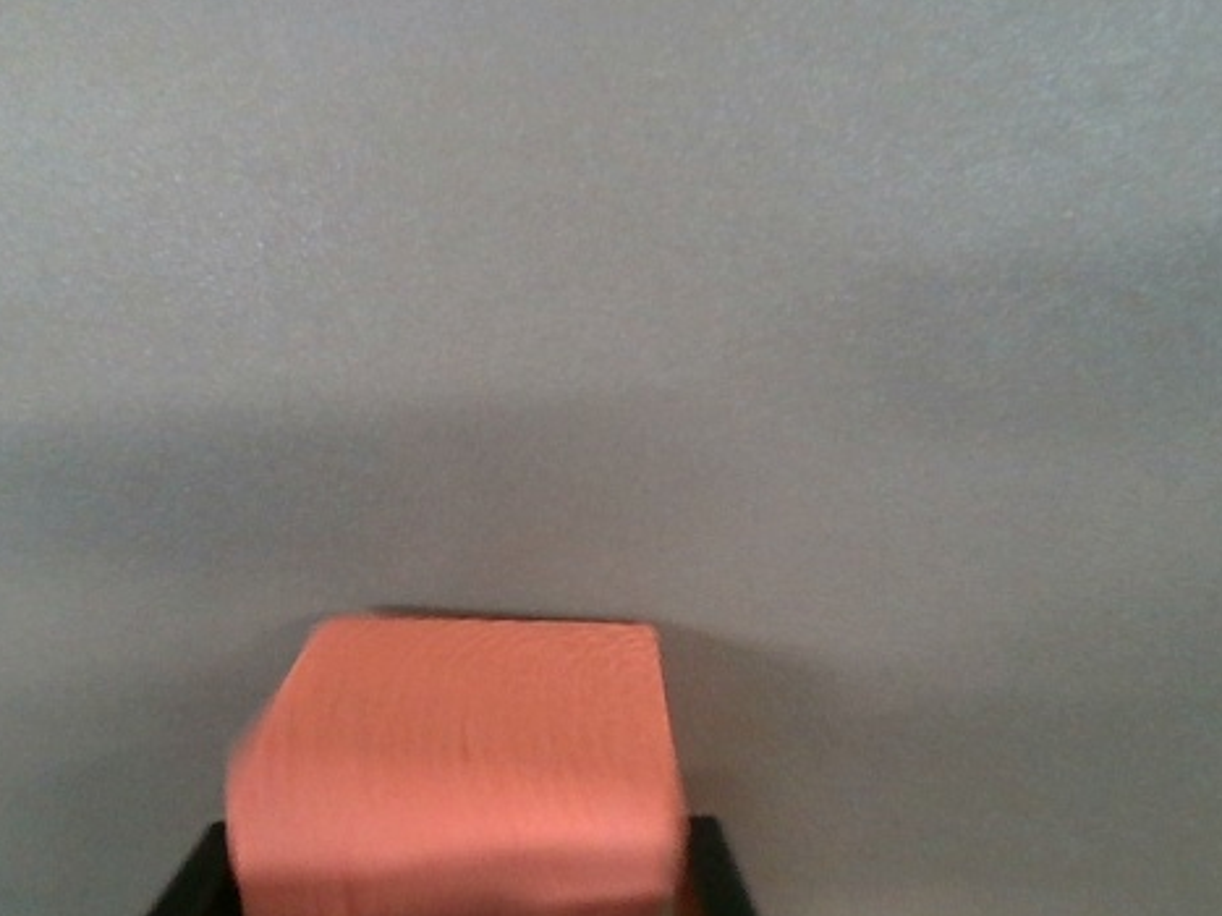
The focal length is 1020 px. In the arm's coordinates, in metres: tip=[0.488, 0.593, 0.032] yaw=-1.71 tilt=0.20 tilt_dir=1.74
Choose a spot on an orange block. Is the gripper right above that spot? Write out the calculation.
Orange block: pixel (464, 867)
Going straight down, the gripper lands at: (465, 856)
Gap right in the image ≈ 0.006 m
Gap up in the image ≈ 0.015 m
Image right, in the arm's axes = (cos(yaw), sin(yaw)) = (cos(-1.71), sin(-1.71)) = (-0.139, -0.990)
Image up, in the arm's axes = (-sin(yaw), cos(yaw)) = (0.990, -0.139)
Move = gap right × image right + gap up × image up = 0.006 × (-0.139, -0.990) + 0.015 × (0.990, -0.139) = (0.014, -0.008) m
New position = tip + move = (0.488, 0.593) + (0.014, -0.008) = (0.502, 0.585) m
Distance to move = √(0.014² + (-0.008)²) = 0.016 m
Lined up (within 0.02 m)? 0.016 < 0.02, so yes
